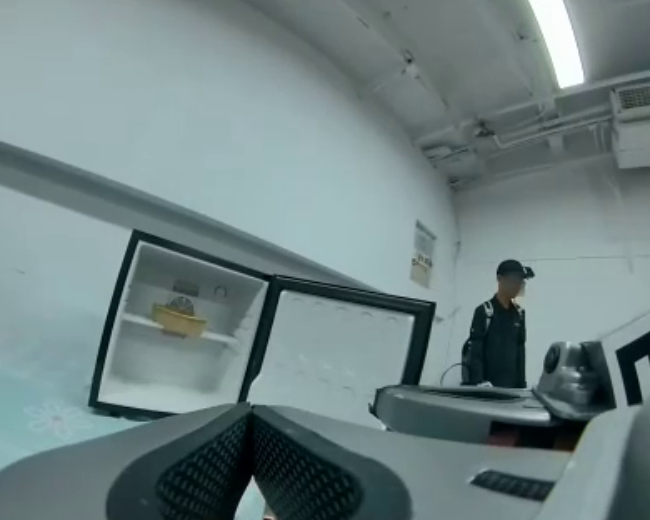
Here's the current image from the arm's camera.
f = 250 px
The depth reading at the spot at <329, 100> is 171.5 cm.
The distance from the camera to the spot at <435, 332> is 263.0 cm.
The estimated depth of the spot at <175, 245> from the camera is 55.1 cm.
